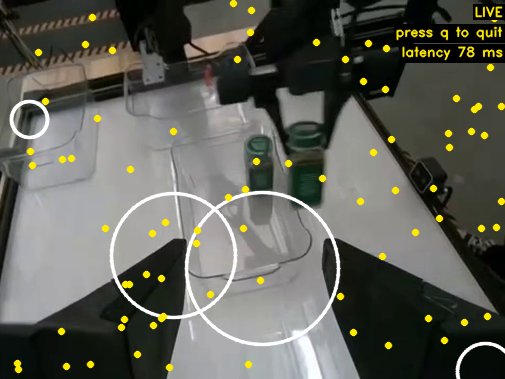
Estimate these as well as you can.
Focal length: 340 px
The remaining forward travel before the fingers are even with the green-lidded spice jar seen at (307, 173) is 29.5 cm.
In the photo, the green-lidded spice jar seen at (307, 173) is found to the right of the gripper.
